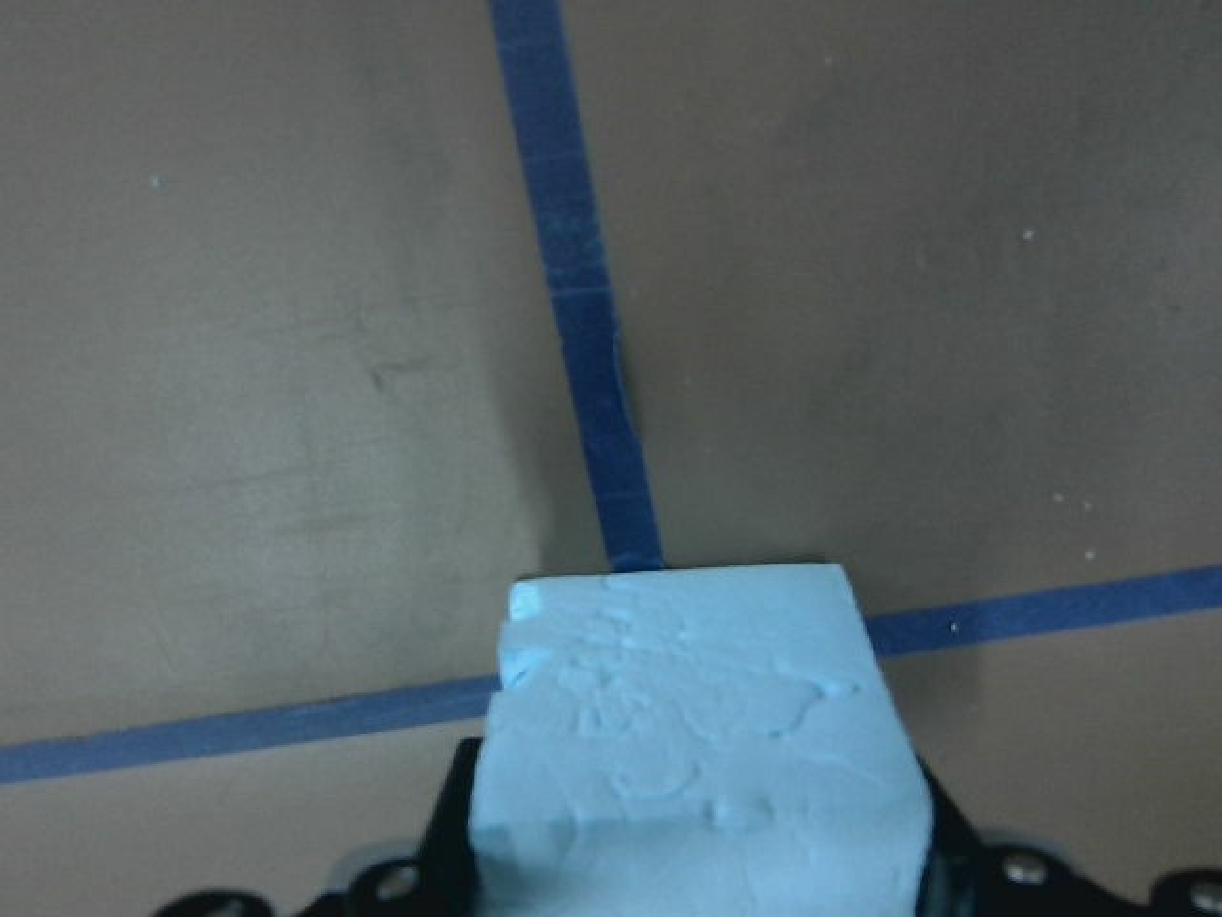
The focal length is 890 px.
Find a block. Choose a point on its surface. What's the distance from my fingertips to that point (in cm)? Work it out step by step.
Where the fingertips would meet: pixel (680, 778), depth ≈ 16.0 cm
Block: pixel (697, 753), depth ≈ 11.7 cm
Forward = object depth − fingertip depth = 11.7 − 16.0 = -4.3 cm
Right of the fingertips ≈ -0.1 cm
Down from the fingertips ≈ -1.9 cm
Distance = √(forward² + right² + down²) = √((-4.3)² + (-0.1)² + (-1.9)²) = 4.7 cm
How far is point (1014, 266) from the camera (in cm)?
14.3
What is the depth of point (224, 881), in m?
0.199
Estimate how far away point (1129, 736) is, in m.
0.183
